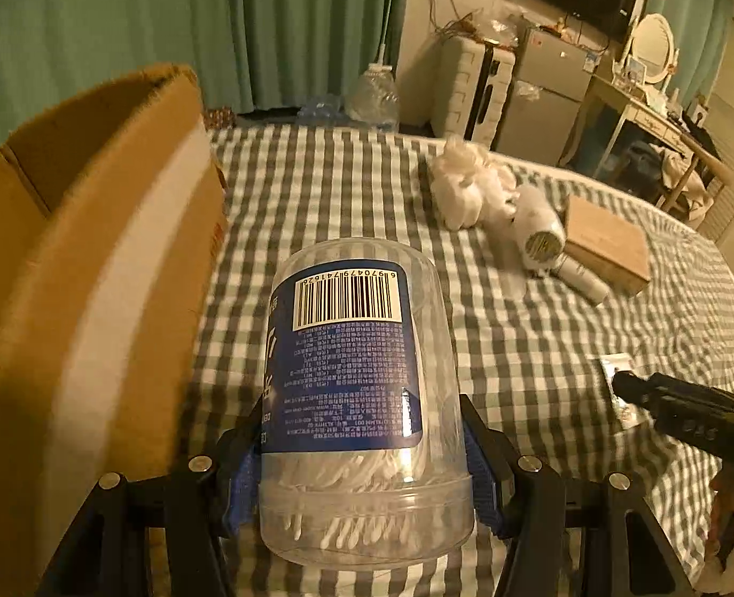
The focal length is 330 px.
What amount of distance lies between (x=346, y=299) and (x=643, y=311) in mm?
333

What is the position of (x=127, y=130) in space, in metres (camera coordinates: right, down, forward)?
(-0.096, -0.070, 0.094)

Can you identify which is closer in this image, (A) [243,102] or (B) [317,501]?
(B) [317,501]

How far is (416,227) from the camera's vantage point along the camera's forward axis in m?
0.272

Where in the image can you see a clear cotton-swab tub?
(360, 410)

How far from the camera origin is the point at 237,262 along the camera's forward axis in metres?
0.240

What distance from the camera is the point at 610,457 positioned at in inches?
6.66

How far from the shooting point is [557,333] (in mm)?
225

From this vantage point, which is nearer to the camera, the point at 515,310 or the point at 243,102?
the point at 515,310

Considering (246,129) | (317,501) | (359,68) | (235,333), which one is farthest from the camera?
(359,68)

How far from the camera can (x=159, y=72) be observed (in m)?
0.133

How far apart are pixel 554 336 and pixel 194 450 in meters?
0.262

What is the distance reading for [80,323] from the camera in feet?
0.249

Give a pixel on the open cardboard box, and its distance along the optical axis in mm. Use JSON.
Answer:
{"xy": [83, 271], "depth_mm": 77}

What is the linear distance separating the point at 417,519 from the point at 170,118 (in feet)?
0.623

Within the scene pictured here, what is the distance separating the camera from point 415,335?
8.6 cm

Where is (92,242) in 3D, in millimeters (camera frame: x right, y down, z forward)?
(-93, -21, 82)

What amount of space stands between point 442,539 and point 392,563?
0.014 m

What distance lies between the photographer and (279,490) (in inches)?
2.82
